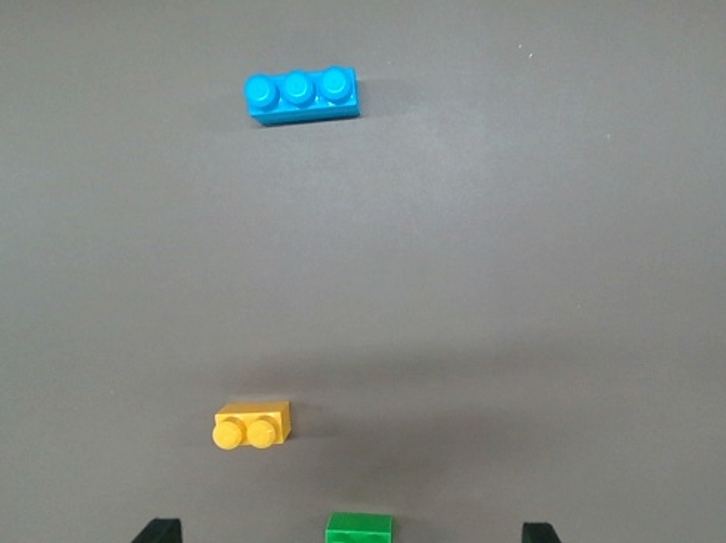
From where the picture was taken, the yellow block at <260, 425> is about 51.9 centimetres away.
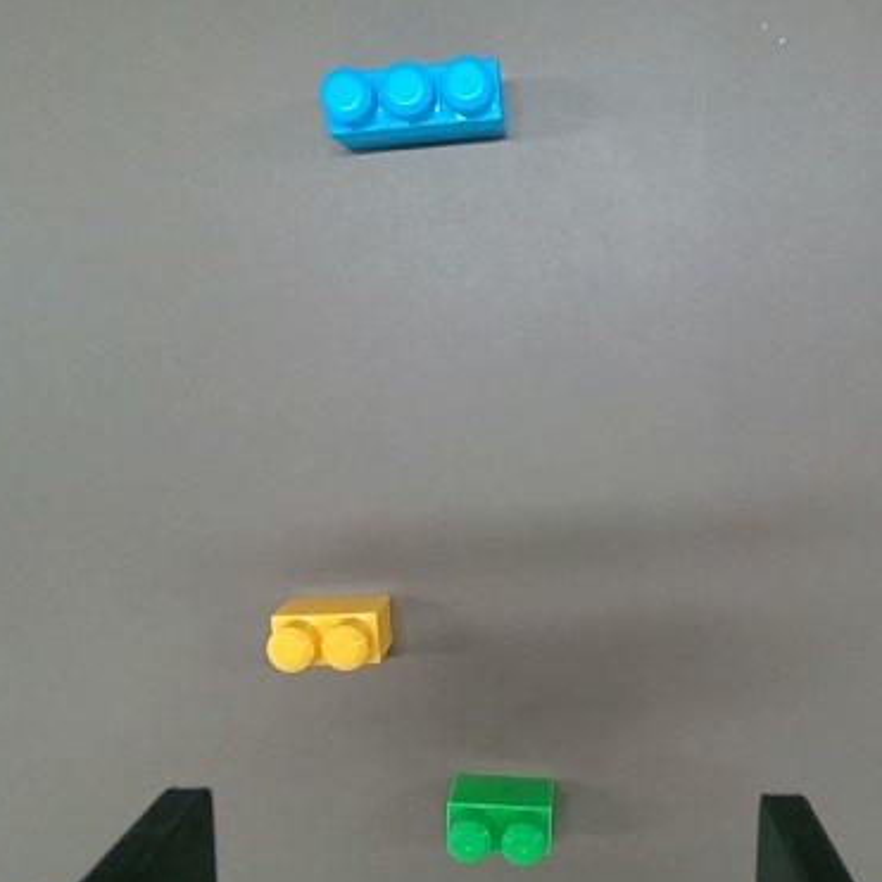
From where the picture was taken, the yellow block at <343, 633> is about 51.9 centimetres away.
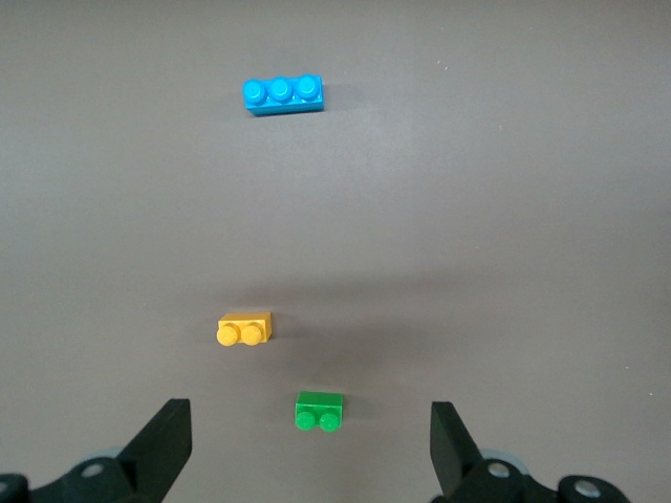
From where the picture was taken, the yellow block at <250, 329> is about 51.8 centimetres away.
